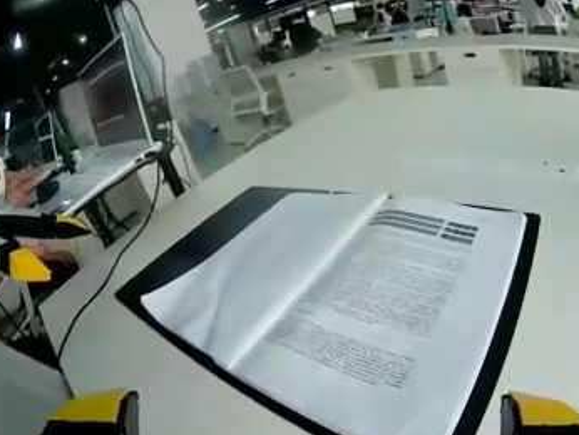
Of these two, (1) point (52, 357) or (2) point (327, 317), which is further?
(1) point (52, 357)

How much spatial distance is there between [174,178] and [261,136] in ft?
9.01

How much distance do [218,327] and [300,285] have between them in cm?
9.3

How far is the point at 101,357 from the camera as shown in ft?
1.16

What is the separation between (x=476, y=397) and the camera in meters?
0.19

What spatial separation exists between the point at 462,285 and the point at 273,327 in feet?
0.57

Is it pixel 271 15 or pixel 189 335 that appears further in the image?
pixel 271 15

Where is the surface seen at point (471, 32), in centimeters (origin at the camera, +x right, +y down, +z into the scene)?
(160.3, -172.6, 259.0)

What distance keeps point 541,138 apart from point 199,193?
68.0 cm

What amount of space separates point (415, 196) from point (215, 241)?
29.1 cm

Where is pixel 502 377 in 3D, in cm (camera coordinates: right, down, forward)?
(15.0, 11.0, 19.7)

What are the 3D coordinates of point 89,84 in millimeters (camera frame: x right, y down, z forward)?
(-500, -340, 737)

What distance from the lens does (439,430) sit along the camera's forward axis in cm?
17.6

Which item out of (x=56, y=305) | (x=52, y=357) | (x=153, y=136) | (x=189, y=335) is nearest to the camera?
(x=189, y=335)

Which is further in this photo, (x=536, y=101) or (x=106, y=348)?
(x=536, y=101)

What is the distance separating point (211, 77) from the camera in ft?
11.95

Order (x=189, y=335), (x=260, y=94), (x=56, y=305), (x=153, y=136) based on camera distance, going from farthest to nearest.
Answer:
1. (x=260, y=94)
2. (x=153, y=136)
3. (x=56, y=305)
4. (x=189, y=335)

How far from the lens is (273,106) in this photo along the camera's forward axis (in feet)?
10.93

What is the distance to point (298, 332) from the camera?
292mm

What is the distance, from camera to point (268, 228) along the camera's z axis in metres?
0.49

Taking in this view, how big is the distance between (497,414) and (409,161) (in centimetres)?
44.4

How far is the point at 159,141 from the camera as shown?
0.67m

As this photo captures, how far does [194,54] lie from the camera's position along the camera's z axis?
4.23m
